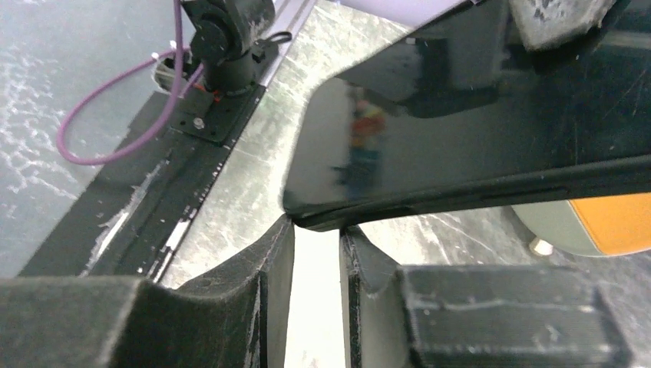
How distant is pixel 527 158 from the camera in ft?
0.252

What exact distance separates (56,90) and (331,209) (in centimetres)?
47.2

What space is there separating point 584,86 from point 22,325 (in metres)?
0.103

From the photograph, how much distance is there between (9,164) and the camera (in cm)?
35.7

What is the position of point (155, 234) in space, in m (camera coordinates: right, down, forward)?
(-0.182, 0.054, 0.343)

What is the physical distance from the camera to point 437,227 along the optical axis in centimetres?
40.1

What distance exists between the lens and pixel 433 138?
9.8 centimetres

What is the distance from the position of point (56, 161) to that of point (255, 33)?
262 millimetres

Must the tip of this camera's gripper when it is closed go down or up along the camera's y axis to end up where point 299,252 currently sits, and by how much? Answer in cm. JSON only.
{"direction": "down", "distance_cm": 5.7}

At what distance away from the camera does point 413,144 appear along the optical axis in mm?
102

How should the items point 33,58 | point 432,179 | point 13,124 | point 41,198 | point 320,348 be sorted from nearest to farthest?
point 432,179 < point 320,348 < point 41,198 < point 13,124 < point 33,58

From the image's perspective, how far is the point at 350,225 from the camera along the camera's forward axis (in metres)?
0.123

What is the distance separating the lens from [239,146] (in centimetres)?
41.6

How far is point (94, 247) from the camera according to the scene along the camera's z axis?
326 mm

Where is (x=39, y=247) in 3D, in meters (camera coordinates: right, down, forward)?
(-0.284, 0.063, 0.320)

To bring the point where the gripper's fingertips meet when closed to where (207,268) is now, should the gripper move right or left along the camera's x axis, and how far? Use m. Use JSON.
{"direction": "left", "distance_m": 0.120}

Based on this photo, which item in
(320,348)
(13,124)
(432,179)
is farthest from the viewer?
(13,124)

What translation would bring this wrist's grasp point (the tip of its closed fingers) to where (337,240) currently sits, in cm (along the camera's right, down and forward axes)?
(1.2, 4.6, 22.4)

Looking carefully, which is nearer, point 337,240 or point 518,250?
point 337,240

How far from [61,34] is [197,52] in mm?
253

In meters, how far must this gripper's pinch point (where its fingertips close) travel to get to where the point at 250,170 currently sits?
0.271

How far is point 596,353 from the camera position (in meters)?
0.030

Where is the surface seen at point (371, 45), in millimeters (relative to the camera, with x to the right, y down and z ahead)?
(66, -228, 553)

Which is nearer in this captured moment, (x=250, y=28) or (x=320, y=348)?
(x=320, y=348)

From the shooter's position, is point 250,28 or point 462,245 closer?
point 250,28

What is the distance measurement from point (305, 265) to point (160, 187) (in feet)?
0.600

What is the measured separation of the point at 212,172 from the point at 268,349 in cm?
33.3
